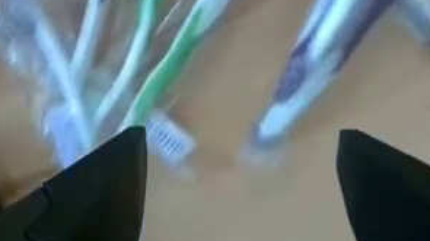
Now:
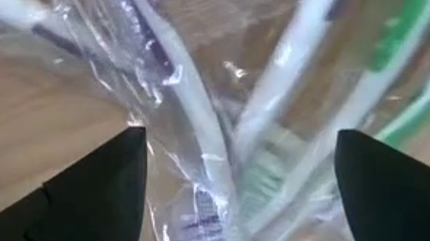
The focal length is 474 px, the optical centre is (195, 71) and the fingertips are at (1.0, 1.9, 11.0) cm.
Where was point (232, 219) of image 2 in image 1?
[82, 118]
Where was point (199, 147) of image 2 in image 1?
[54, 72]
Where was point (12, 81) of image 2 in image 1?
out of view
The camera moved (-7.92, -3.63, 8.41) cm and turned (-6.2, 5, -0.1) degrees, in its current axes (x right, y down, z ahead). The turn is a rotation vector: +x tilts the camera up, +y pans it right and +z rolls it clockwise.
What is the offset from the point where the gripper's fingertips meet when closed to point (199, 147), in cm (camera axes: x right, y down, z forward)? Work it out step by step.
Same point in image 1: (54, 72)
Lens distortion: small
Corrected for the turn = (54, 72) rotated by (6.2, -5, 0.1) degrees = (7, 19)
Parallax in x = 7 - 199 = -192 px
Pixels from centre = 7 - 195 = -188 px
Depth = (focal length · move right - pixels from centre · move ahead) / parallax = (474 · (-7.92) - (-188) · 8.41) / (-192) = (-3754.08 - (-1581.08)) / (-192) = -2173 / (-192) = 11.3 cm
Right of the camera = (x - centre x) · depth / focal length = (199 - 195) · 11.3 / 474 = 0.1 cm
Down from the camera = (y - centre y) · depth / focal length = (147 - 71) · 11.3 / 474 = 1.8 cm
Offset = (right, down, depth) - fingertips = (0.1, 1.8, 11.3) - (1.0, 1.9, 11.0) = (-0.9, -0.1, 0.3) cm
Between the fingers? yes
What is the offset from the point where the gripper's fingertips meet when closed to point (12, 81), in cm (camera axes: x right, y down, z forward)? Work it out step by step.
Same point in image 1: out of view, so can't triangulate
Estimated depth ≈ 11.3 cm
Right of the camera = (x - centre x) · depth / focal length = (12 - 195) · 11.3 / 474 = -4.4 cm
Down from the camera = (y - centre y) · depth / focal length = (81 - 71) · 11.3 / 474 = 0.2 cm
Offset = (right, down, depth) - fingertips = (-4.4, 0.2, 11.3) - (1.0, 1.9, 11.0) = (-5.4, -1.7, 0.3) cm
Between the fingers? no
